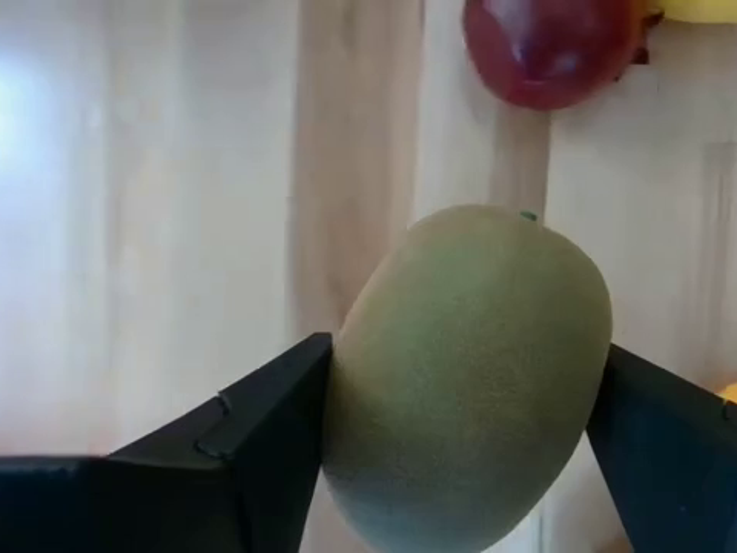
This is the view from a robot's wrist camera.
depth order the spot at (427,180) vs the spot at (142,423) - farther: The spot at (142,423)
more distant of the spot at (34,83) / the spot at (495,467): The spot at (34,83)
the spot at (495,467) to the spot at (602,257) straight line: 10.1 cm
